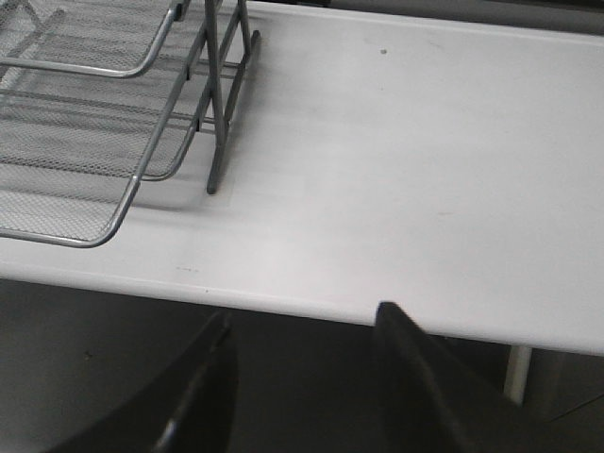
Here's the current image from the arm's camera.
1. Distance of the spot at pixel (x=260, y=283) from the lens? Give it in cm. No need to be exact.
43 cm.
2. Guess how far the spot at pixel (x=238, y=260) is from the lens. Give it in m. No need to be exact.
0.44 m.
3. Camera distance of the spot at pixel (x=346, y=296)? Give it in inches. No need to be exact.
17 in.
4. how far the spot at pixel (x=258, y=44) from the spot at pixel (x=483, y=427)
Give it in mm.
636 mm.
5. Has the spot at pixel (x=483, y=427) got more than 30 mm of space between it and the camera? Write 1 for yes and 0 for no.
1
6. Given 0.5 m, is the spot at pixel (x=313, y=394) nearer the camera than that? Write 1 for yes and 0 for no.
0
